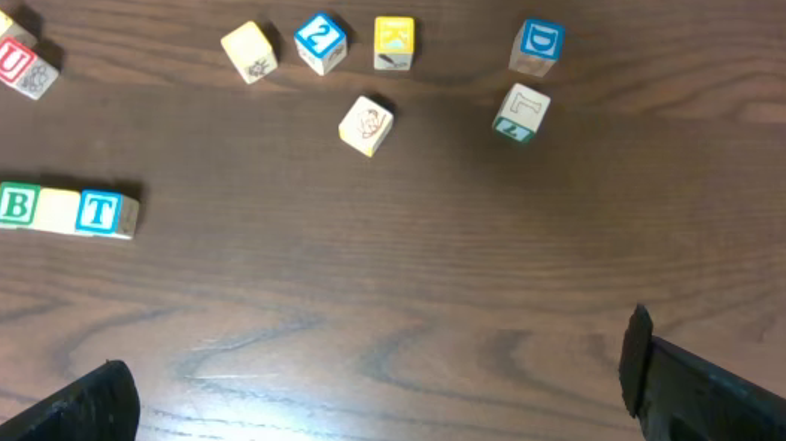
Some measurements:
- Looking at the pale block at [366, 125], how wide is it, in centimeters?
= 3.4
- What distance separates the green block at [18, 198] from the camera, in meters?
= 0.348
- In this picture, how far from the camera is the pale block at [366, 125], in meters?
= 0.362
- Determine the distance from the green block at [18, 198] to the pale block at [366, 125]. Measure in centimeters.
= 25.9
